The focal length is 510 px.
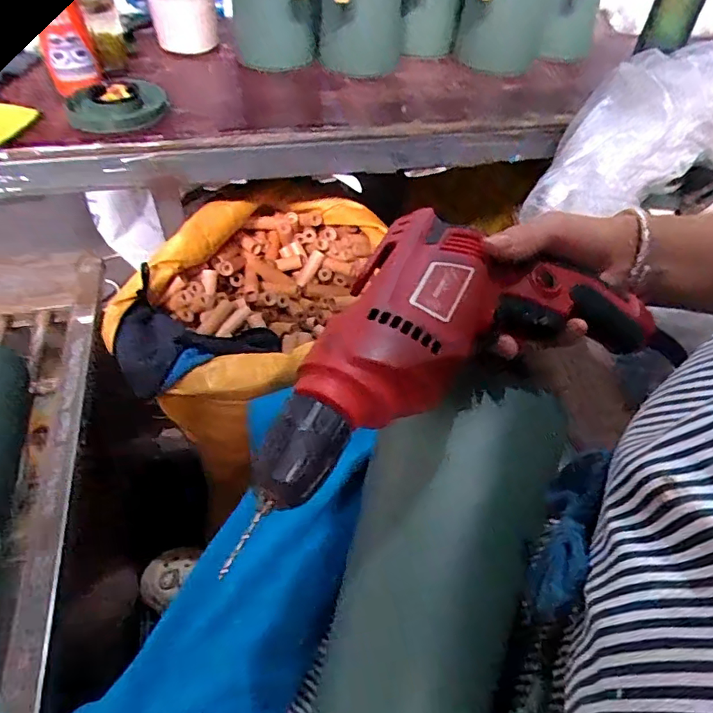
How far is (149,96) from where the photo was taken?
743 mm

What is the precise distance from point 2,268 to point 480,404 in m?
0.732

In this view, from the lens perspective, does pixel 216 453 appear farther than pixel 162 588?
No

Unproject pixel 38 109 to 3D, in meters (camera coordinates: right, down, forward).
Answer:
(-0.454, -0.353, 0.726)

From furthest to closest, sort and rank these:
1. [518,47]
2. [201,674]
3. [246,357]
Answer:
[518,47], [246,357], [201,674]

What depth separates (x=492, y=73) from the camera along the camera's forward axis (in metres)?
0.818

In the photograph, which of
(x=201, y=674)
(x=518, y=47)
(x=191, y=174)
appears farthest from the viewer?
(x=518, y=47)

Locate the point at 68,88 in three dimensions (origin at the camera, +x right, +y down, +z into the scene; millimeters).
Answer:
(-431, -400, 760)

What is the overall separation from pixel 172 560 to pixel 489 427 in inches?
25.97

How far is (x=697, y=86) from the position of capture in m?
0.601

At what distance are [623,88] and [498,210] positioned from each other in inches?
9.74

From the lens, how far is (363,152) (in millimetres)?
718

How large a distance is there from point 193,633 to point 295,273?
0.633m

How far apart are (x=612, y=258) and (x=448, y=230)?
0.122 m

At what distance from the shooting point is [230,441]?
2.178 feet

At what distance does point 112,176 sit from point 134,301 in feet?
0.578

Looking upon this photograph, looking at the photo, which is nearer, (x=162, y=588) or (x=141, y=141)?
(x=141, y=141)

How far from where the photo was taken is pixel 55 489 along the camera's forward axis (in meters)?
0.510

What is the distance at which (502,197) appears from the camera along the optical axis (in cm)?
83.0

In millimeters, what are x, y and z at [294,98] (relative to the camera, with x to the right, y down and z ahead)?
(-102, -421, 828)

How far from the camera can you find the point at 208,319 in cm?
75.5

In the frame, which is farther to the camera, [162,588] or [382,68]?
[382,68]

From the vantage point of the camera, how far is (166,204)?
2.507 ft
